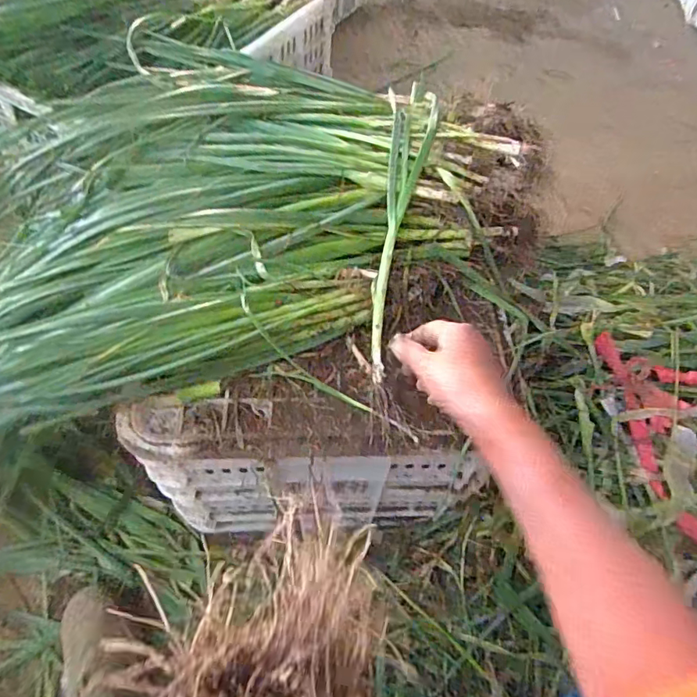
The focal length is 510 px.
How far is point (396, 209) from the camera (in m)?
0.543
